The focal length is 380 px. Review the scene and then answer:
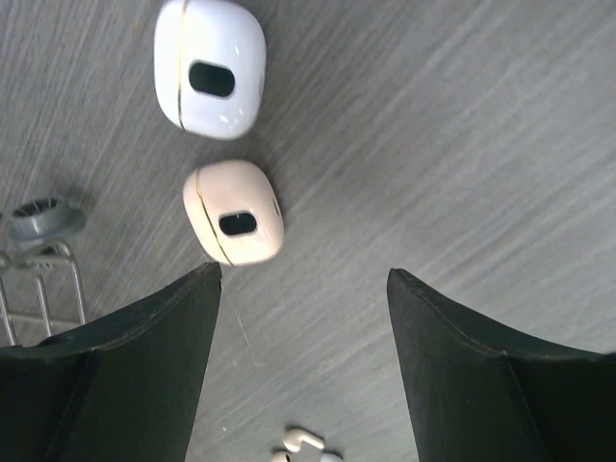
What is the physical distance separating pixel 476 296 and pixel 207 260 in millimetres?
153

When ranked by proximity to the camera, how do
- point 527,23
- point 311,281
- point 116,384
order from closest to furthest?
1. point 116,384
2. point 527,23
3. point 311,281

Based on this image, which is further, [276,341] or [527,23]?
[276,341]

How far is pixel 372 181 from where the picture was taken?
0.180 metres

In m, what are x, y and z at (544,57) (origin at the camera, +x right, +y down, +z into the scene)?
(0.090, -0.066, 0.143)

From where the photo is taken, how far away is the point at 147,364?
84mm

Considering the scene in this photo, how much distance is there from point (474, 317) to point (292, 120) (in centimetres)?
11.9

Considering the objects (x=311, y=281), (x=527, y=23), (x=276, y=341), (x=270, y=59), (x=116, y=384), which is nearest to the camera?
(x=116, y=384)

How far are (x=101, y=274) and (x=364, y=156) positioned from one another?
0.190 m

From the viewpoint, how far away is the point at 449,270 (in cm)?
19.6

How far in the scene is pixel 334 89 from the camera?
16.3 cm

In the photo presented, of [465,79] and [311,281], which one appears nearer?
[465,79]

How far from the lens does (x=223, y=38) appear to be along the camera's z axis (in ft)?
0.458

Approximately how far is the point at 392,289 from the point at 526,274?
0.303 ft

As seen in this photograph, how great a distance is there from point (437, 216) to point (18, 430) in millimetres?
170

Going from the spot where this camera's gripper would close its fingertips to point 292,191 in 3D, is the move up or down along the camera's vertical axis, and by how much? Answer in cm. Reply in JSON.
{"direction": "up", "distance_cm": 3.8}

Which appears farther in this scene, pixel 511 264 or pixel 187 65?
pixel 511 264

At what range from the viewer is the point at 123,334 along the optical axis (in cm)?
7.8

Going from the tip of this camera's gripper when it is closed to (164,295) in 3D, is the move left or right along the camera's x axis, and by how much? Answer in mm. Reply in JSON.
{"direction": "left", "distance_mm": 39}

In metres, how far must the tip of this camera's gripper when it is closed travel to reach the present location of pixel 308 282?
0.070

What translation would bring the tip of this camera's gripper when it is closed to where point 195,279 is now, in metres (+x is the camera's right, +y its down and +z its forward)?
(-0.034, -0.002, -0.028)

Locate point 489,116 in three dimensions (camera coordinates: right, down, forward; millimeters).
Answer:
(75, -48, 157)

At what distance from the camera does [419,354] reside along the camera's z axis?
106mm

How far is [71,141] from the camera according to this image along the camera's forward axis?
201 mm

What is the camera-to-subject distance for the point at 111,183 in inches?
8.27

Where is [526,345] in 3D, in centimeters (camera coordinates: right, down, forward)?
(4.2, 2.2, 7.1)

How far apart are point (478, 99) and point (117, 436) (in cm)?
16.4
